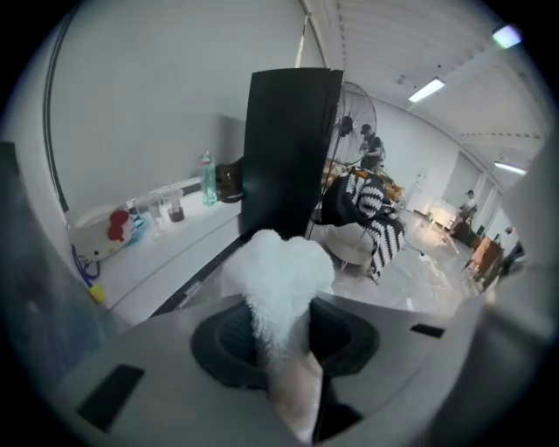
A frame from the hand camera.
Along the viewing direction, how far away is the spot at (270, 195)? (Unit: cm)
65.5 cm.
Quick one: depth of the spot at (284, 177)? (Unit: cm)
57.9 cm.
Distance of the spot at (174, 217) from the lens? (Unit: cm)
46.1 cm.
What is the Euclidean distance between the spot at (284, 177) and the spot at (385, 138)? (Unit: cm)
413.1 cm.
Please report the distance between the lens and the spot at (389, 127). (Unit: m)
2.484 m.
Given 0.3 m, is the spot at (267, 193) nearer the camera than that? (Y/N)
N.
